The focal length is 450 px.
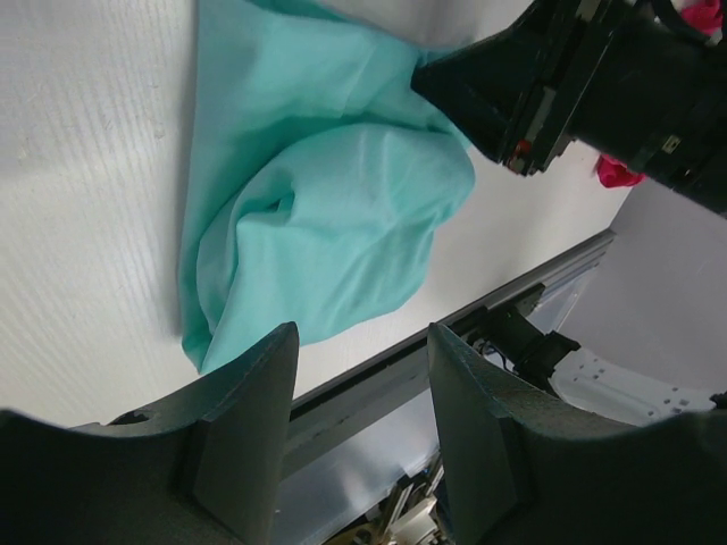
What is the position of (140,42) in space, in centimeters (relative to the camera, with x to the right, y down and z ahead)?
(-9.2, -9.6, 17.9)

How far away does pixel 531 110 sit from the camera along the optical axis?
8.17 inches

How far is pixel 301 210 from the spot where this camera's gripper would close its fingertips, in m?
0.10

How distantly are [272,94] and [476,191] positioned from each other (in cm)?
25.2

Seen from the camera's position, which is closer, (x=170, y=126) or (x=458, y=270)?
(x=170, y=126)

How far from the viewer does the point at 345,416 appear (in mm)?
551

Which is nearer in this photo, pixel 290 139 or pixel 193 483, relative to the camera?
pixel 193 483

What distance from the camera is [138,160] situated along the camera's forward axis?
20.9 centimetres

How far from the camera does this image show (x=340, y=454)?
2.069 ft

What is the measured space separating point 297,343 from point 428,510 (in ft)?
3.96

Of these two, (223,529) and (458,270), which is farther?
(458,270)

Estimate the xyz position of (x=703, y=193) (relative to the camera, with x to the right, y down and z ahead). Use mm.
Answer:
(140, -36, 183)

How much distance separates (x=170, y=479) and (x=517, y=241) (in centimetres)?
53.9

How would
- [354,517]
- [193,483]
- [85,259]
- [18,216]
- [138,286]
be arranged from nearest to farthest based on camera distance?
[193,483] < [18,216] < [85,259] < [138,286] < [354,517]

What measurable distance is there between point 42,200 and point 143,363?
0.445ft

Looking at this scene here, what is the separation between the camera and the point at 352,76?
0.749ft

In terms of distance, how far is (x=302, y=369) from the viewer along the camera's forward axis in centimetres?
42.4

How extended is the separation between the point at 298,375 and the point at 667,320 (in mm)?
696

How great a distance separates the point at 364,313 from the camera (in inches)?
13.65

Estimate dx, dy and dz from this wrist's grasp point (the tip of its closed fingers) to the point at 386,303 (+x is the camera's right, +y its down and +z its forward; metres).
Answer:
(0.018, 0.002, 0.207)

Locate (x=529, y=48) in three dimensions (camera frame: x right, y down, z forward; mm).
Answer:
(75, -106, 203)

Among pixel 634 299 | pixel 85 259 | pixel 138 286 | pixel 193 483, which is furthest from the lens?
pixel 634 299

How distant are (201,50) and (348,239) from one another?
0.13 meters

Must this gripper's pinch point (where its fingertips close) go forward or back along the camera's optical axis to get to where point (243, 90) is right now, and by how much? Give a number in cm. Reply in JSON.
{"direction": "forward", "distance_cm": 4.9}

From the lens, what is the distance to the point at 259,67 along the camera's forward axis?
194 mm

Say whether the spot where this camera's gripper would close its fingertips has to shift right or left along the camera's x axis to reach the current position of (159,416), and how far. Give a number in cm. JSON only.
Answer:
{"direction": "left", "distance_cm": 3.2}

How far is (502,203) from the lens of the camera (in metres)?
0.46
